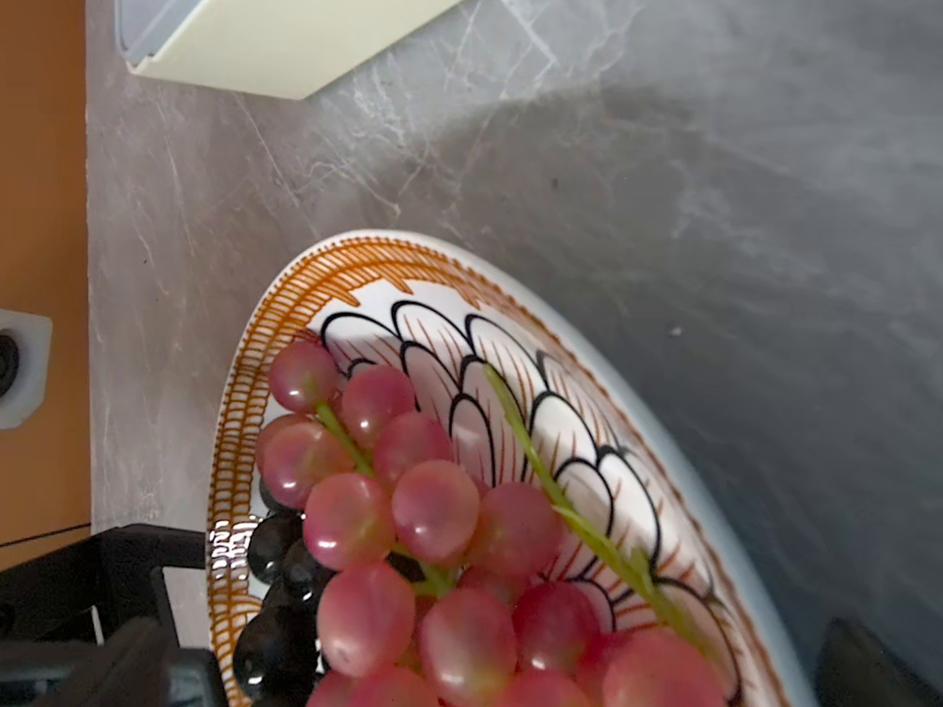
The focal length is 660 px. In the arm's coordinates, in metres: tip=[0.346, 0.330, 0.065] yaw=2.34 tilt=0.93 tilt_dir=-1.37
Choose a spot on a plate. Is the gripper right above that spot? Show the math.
Plate: pixel (400, 300)
Going straight down, the gripper lands at: (692, 555)
Gap right in the image ~ -0.064 m
Gap up in the image ~ 0.045 m
Image right, in the arm's axes = (cos(yaw), sin(yaw)) = (cos(2.34), sin(2.34)) = (-0.696, 0.718)
Image up, in the arm's axes = (-sin(yaw), cos(yaw)) = (-0.718, -0.696)
Move = gap right * image right + gap up * image up = -0.064 * (-0.696, 0.718) + 0.045 * (-0.718, -0.696) = (0.012, -0.077) m
Goal = tip + move = (0.346, 0.330) + (0.012, -0.077) = (0.358, 0.253) m
Distance to move = sqrt(0.012**2 + (-0.077)**2) = 0.078 m
Lined up (within 0.02 m)? 0.078 >= 0.02, so no
